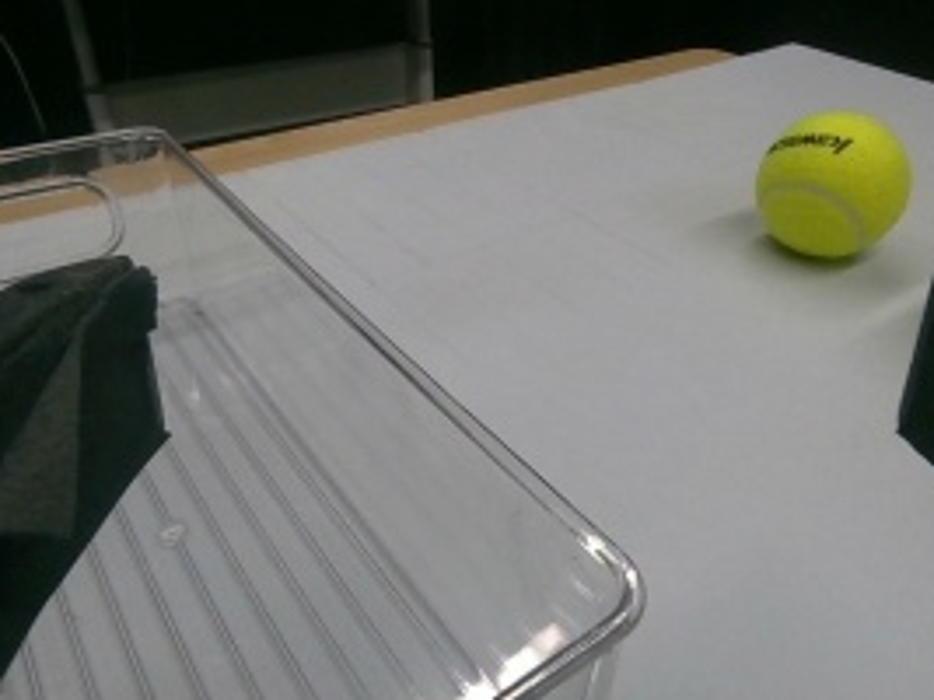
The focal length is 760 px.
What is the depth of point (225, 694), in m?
0.170
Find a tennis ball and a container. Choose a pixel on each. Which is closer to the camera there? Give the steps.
Tennis ball: at (834, 180), depth: about 32.0 cm
Container: at (344, 589), depth: about 19.5 cm
Comparison: 19.5 < 32.0
Answer: container
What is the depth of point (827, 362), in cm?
28.7
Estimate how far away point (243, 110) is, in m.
1.623
